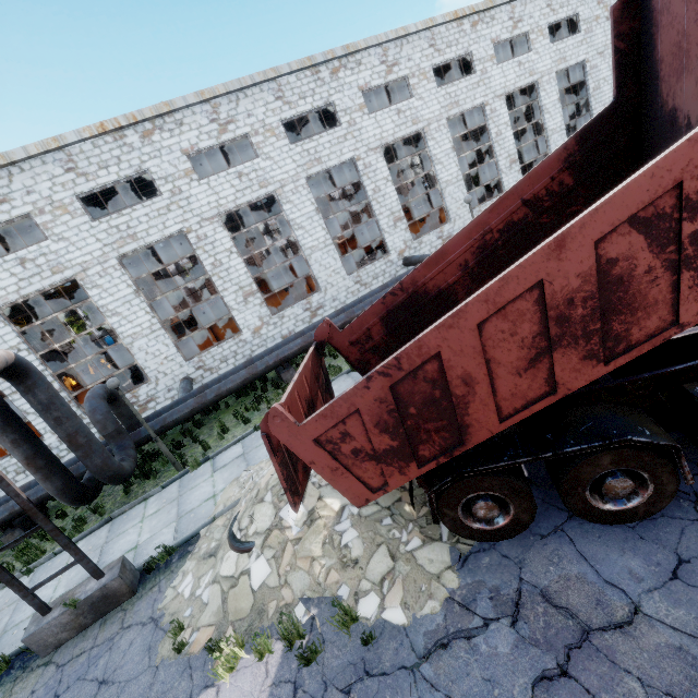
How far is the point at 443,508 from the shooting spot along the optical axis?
478cm

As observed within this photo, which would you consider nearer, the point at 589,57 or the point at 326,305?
the point at 326,305

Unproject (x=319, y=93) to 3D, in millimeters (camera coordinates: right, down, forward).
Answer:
(-1401, -11943, 16297)

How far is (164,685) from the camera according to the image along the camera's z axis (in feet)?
16.8

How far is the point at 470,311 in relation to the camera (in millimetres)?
3361

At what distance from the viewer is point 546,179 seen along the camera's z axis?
17.6 ft

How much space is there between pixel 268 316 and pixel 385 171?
384 inches

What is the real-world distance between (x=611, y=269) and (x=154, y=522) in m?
10.7

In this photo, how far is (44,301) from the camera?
91.9ft

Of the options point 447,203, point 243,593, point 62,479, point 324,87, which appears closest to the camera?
point 243,593

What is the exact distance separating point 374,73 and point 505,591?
2097 centimetres

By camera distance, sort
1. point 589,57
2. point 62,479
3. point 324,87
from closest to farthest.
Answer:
point 62,479 < point 324,87 < point 589,57

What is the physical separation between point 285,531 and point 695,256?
6189 mm

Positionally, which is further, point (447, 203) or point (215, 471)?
point (447, 203)

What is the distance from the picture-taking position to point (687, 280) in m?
2.98

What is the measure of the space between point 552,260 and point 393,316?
3.74 m

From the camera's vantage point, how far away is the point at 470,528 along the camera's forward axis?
4863 mm

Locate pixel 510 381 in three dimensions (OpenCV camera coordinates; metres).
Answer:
(1.69, 0.34, 3.65)

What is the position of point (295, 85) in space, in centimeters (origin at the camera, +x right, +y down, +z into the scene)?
(-245, -1196, 1584)

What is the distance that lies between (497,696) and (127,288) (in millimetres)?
16636

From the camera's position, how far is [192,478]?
10148 millimetres

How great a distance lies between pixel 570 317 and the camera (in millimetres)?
3252

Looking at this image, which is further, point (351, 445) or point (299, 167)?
point (299, 167)
